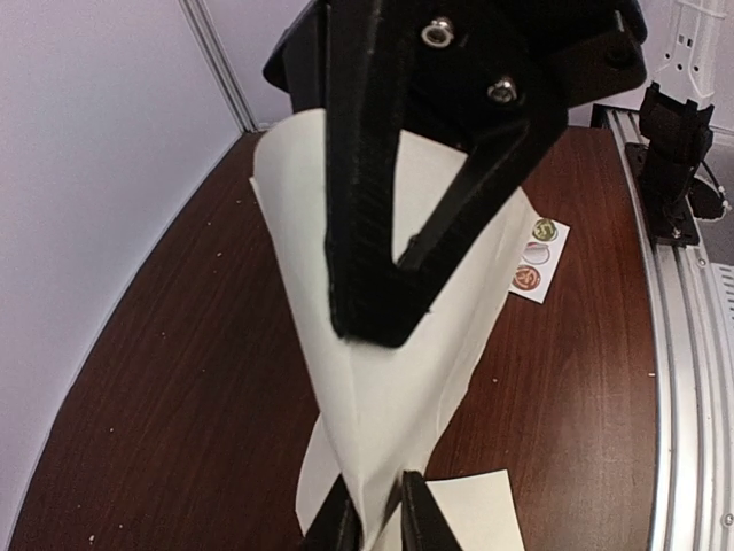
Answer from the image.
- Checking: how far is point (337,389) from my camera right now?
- It's roughly 7.4 centimeters from the lens.
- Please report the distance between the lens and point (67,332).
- Roughly 44.6 centimeters.
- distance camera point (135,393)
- It's roughly 40.1 centimeters from the lens.
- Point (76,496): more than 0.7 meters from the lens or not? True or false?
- False.
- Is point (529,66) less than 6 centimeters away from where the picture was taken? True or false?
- False.
